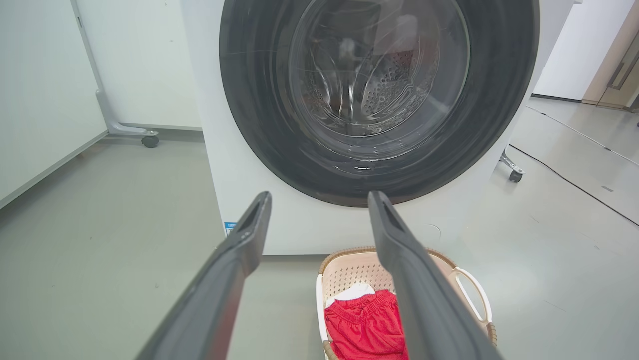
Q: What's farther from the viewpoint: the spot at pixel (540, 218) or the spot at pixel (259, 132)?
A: spot at pixel (540, 218)
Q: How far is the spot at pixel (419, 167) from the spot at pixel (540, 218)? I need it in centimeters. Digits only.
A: 81.4
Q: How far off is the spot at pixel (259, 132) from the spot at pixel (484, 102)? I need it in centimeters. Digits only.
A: 39.2
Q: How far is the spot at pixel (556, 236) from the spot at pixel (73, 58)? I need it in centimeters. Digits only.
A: 182.6
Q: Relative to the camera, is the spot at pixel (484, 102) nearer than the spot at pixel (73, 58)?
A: yes
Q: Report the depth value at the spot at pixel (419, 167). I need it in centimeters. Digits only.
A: 47.6
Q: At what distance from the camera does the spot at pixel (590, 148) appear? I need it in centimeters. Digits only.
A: 166.6
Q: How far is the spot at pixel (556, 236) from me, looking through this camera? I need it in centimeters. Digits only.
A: 84.2
